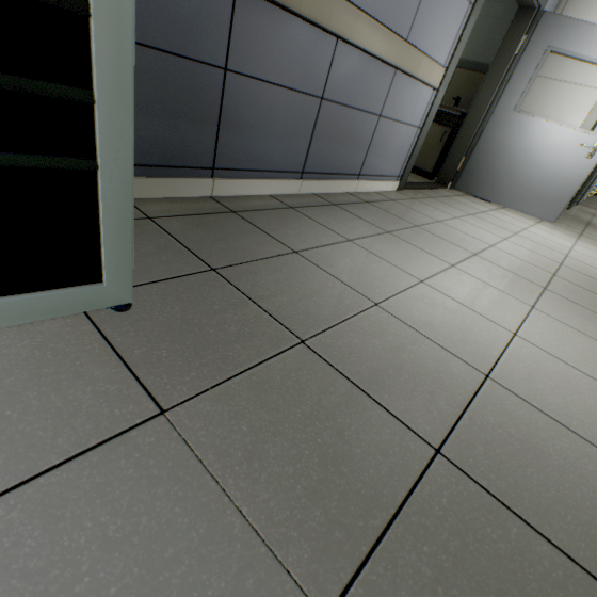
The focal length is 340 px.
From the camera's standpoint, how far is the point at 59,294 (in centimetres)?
88

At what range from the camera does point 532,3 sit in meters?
3.96

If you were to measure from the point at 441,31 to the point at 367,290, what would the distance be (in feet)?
9.00

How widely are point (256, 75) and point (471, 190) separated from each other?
4.09 m

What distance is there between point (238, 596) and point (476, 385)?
99 centimetres

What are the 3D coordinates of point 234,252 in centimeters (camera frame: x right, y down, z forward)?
(-29, -21, 155)

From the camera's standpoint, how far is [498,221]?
402cm

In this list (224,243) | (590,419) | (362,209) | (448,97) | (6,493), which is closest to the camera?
(6,493)

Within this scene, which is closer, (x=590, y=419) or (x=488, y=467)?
(x=488, y=467)

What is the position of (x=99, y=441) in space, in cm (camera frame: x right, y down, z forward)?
(-40, 29, 68)

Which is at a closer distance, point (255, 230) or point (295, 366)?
point (295, 366)

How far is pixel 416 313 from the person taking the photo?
1519mm

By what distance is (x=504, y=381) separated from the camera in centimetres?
126

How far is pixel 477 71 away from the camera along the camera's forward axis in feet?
17.0

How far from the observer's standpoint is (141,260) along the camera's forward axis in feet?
4.20

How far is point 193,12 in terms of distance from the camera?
1.54m

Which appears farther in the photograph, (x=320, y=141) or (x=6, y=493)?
(x=320, y=141)

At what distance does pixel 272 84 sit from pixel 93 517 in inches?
85.8

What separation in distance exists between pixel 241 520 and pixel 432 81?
12.2 ft

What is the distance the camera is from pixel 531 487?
88cm

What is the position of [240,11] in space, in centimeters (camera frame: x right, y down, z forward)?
(-28, -137, 168)

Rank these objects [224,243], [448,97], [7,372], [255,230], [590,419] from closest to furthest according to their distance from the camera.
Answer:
[7,372] < [590,419] < [224,243] < [255,230] < [448,97]

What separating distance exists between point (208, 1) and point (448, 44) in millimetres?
2520
